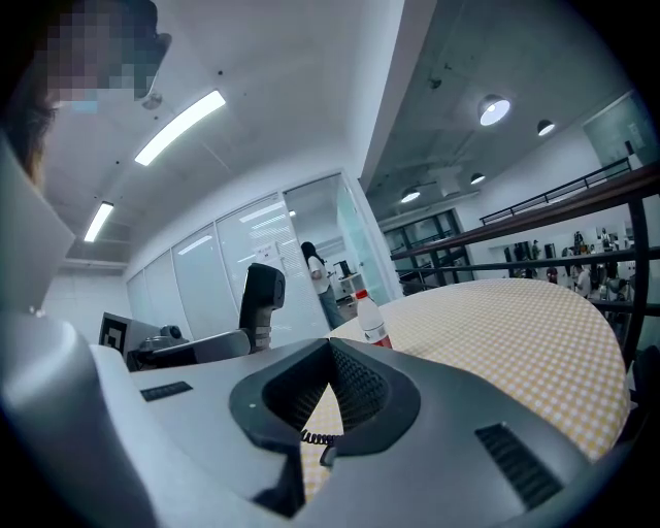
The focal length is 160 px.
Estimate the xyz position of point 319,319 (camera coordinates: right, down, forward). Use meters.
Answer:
(-0.135, 0.725, 1.899)

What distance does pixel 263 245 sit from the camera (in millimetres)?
1959

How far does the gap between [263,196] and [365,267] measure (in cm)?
189.2

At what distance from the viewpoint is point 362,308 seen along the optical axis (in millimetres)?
391

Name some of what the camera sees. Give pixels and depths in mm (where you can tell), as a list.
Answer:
- bottle (373, 323): 375 mm
- handset (263, 294): 144 mm
- coiled cord (315, 438)
- person (315, 279): 1991 mm

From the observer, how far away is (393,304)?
83.9 centimetres

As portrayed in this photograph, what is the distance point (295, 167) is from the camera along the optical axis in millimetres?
1998

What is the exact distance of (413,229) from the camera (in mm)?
4870

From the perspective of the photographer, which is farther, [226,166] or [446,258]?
[446,258]

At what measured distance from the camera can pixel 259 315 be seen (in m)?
0.140

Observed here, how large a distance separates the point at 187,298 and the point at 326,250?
3328mm

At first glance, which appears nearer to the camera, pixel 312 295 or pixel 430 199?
pixel 312 295

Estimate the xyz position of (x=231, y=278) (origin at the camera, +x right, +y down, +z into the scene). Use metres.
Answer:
(-1.355, 0.232, 1.929)

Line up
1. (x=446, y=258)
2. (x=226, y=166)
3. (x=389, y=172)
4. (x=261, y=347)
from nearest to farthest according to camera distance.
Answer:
(x=261, y=347) < (x=226, y=166) < (x=389, y=172) < (x=446, y=258)

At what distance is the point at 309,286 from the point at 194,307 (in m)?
1.894

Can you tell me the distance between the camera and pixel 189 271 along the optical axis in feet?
6.376

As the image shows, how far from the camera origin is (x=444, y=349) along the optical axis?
1.051ft

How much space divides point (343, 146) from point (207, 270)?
2714 mm
